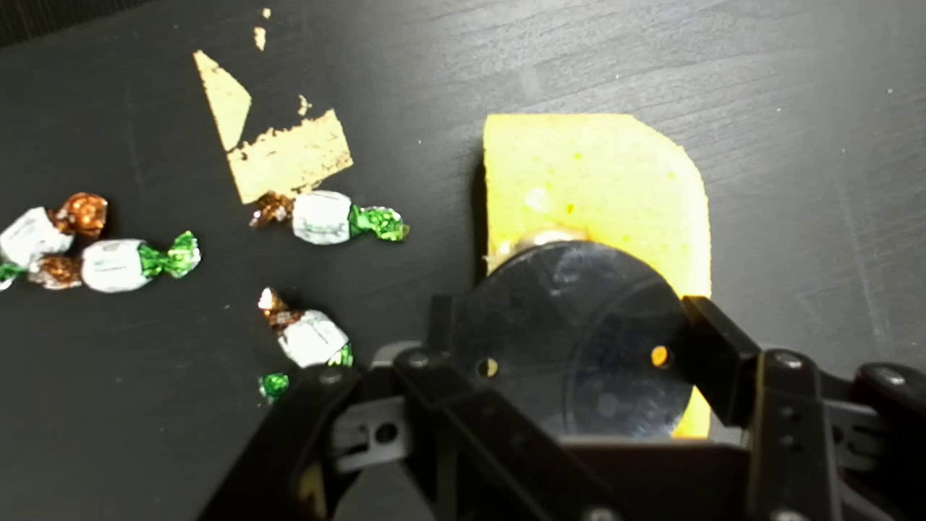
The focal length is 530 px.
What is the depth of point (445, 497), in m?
0.103
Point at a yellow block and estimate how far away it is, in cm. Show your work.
Location: (587, 172)
Opposite edges: (487, 205), (707, 205)
Apparent size = 707 − 487 = 220 px
Actual size ≈ 7.5 cm
Depth = focal length × actual size / apparent size = 530 × 7.5 / 220 = 18.1 cm
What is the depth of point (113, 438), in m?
0.226
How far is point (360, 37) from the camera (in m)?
0.220
